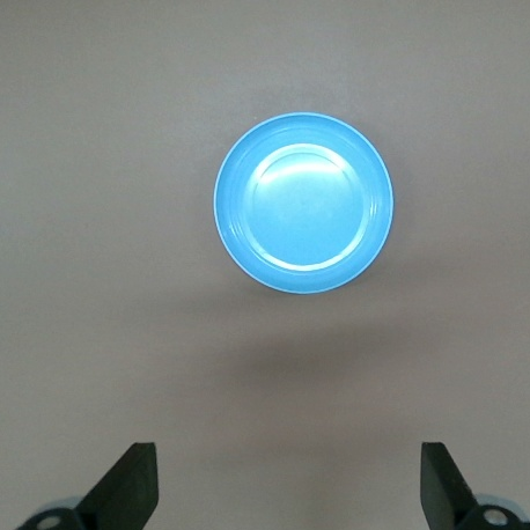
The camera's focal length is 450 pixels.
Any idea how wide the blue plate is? I'd put it at 199 mm.
